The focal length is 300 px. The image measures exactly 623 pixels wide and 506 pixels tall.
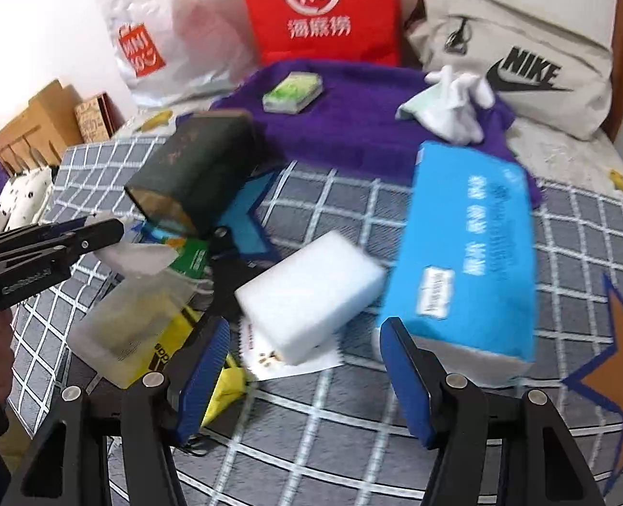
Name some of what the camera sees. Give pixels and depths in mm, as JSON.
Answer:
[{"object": "blue tissue pack", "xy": [467, 255], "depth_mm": 142}, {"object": "white foam block", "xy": [308, 294], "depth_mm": 171}]

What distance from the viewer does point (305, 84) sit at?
1.127 feet

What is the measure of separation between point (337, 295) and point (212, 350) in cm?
9.1

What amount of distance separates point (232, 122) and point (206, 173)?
6.2 cm

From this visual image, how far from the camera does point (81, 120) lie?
2.144ft

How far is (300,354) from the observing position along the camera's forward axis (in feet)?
0.543

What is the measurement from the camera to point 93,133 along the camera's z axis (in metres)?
0.681

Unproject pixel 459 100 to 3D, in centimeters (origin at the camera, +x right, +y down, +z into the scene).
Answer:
(14.6, -14.9, 23.6)

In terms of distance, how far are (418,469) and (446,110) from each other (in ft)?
0.965

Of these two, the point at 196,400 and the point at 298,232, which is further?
the point at 298,232

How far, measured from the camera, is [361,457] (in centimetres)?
14.2

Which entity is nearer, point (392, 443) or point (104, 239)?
point (392, 443)

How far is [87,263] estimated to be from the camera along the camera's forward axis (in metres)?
0.253

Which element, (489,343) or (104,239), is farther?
(104,239)

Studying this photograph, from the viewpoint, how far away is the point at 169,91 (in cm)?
41.3

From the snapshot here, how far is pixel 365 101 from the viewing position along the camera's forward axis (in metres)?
0.350

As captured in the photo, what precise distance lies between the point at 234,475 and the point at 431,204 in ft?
0.687

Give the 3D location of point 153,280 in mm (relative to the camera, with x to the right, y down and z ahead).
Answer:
(-122, 22, 204)
